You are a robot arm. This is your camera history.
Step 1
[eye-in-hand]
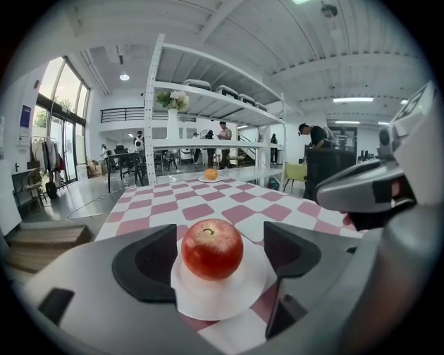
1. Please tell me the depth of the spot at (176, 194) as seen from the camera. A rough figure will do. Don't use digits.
forty-three centimetres
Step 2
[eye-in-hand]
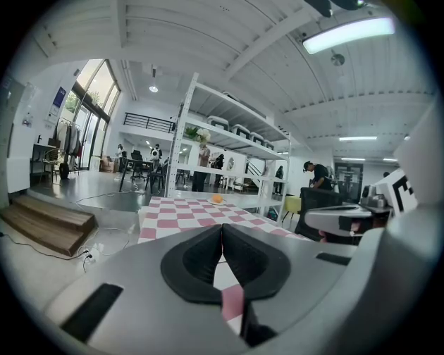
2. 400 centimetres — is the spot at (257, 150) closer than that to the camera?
yes
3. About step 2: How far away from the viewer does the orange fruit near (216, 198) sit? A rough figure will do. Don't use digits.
eighty-one centimetres
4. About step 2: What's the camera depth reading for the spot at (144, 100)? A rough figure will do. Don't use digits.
four hundred thirty-three centimetres
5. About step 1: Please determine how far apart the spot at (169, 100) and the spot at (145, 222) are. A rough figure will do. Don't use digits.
seventy-eight centimetres
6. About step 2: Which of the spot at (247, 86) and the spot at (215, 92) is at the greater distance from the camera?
the spot at (247, 86)
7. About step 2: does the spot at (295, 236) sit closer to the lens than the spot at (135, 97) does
yes
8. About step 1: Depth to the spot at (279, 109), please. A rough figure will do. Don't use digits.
four hundred fifty-four centimetres
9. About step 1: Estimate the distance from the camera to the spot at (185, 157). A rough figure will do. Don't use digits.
five hundred seventy-nine centimetres
